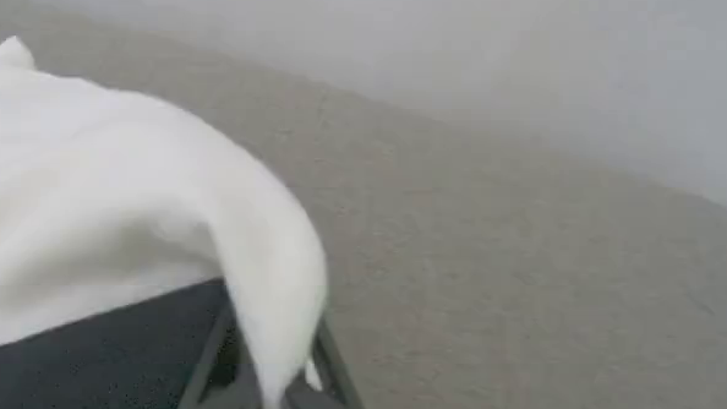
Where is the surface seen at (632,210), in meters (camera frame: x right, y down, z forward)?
(0.157, 0.004, 0.385)

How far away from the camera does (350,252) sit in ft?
0.954

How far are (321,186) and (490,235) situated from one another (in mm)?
92

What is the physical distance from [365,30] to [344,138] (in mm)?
157

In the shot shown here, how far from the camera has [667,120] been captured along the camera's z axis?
0.492 meters

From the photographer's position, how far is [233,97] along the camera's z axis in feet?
1.134

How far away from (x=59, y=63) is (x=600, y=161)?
0.421 meters

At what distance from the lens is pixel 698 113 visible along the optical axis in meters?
0.482

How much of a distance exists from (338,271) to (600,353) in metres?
0.130

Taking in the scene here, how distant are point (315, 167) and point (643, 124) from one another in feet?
0.978

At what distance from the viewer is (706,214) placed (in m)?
0.410

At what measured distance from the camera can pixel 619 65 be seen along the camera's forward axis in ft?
1.520

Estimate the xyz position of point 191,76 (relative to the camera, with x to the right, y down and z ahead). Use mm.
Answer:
(-102, -75, 348)

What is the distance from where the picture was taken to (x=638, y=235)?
0.370 metres

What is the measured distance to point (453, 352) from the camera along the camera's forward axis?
10.74 inches

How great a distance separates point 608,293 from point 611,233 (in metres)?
0.046

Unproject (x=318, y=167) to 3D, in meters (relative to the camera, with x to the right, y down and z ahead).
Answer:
(-0.025, -0.020, 0.324)

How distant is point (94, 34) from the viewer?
1.162 feet
